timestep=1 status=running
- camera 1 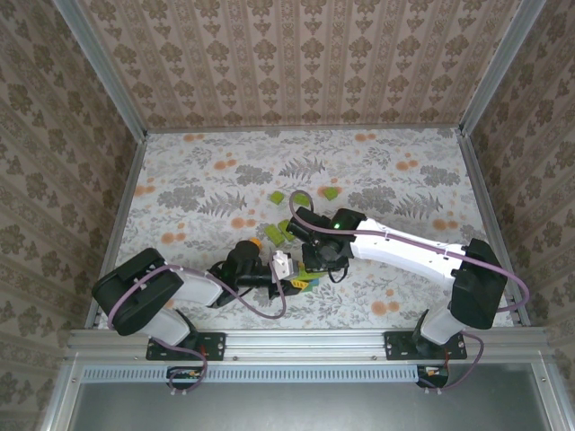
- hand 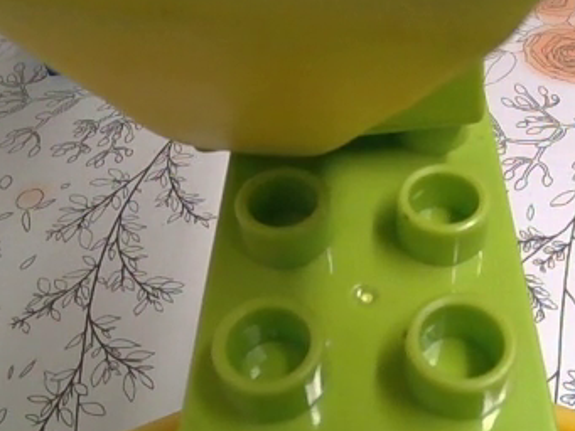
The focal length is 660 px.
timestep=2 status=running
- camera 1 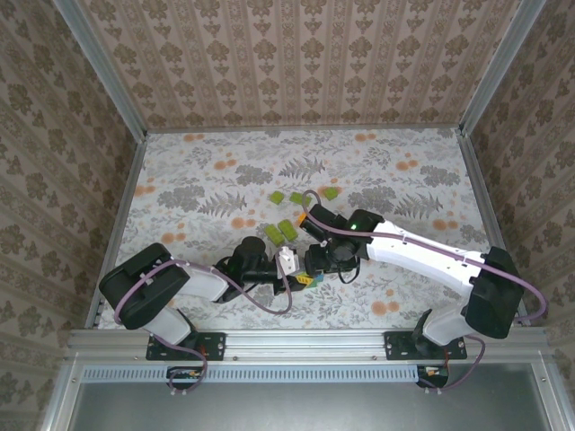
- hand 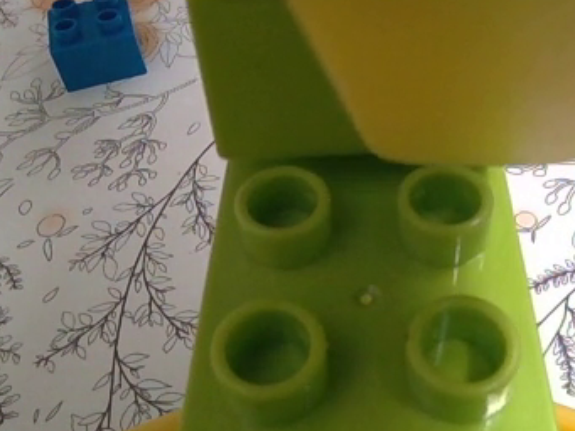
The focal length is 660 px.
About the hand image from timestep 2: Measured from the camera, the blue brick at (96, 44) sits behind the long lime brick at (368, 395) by 19.9cm.
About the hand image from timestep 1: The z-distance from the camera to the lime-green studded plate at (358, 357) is 5.6cm.
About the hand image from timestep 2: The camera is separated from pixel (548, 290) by 18.0cm.
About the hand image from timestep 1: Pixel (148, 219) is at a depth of 21.6cm.
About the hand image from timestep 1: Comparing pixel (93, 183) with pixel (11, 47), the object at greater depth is pixel (11, 47).
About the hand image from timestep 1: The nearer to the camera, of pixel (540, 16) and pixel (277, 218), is pixel (277, 218).
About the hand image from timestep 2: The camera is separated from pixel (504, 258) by 6.1cm.
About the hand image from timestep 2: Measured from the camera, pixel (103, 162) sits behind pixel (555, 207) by 3.7cm.
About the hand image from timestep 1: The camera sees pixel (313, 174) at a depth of 6.6cm.
